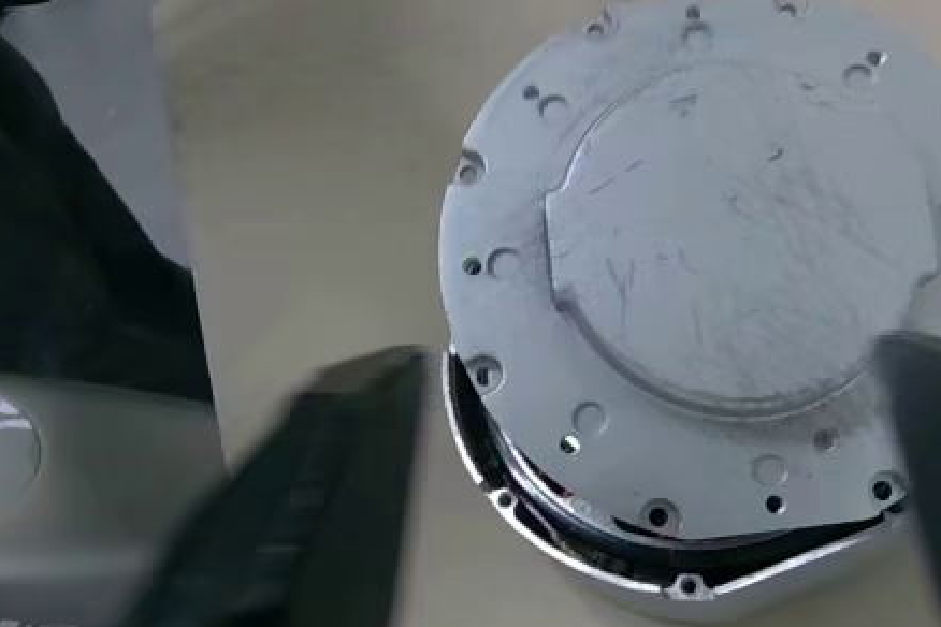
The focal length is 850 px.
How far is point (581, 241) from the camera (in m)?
0.116
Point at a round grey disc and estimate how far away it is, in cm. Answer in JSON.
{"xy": [710, 194], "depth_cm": 11.6}
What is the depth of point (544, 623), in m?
0.151
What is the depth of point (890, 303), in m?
0.115
